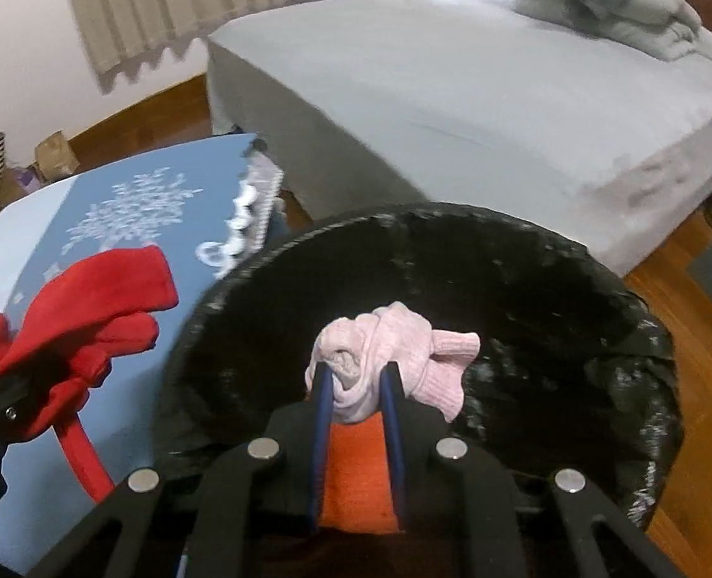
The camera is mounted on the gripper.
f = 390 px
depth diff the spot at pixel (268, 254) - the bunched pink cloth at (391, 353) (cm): 19.0
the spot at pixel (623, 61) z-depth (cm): 74.3
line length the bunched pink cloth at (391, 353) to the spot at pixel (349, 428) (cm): 2.7
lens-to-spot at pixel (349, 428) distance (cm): 11.6
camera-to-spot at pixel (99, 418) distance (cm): 24.8
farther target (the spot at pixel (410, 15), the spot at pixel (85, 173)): spot at pixel (410, 15)
